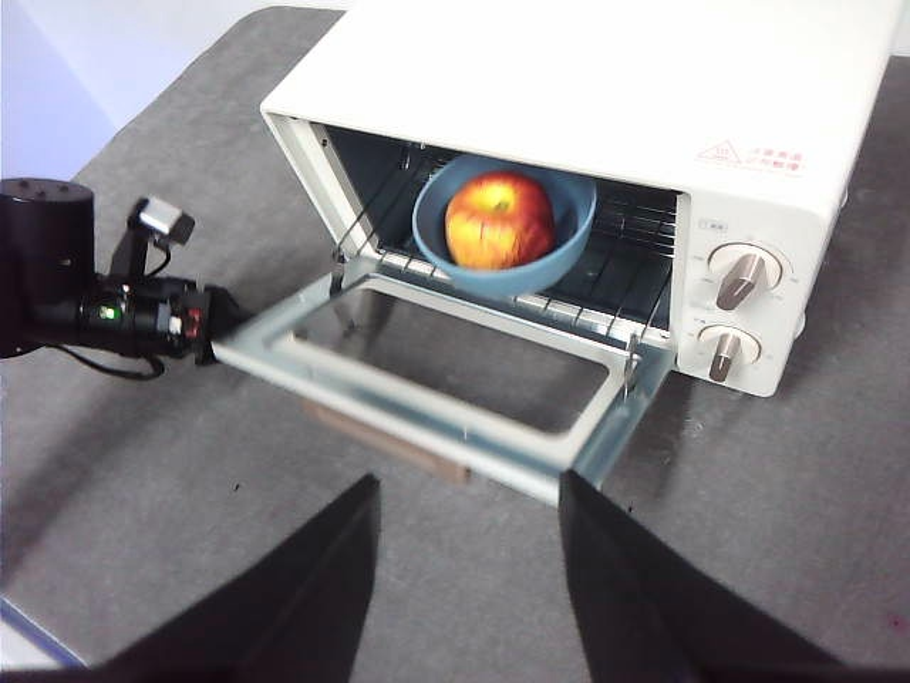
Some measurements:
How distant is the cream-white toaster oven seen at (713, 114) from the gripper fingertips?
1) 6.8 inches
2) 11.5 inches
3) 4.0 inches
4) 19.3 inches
2
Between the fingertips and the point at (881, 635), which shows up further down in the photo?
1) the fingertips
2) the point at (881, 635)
2
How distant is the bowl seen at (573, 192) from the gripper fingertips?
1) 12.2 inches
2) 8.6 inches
1
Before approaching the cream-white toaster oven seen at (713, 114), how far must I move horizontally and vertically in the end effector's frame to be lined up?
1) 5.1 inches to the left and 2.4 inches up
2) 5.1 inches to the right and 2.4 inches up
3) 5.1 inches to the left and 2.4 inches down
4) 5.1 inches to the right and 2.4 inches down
2
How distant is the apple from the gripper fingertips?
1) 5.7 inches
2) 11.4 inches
2
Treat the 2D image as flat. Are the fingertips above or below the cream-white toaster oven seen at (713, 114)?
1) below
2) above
1
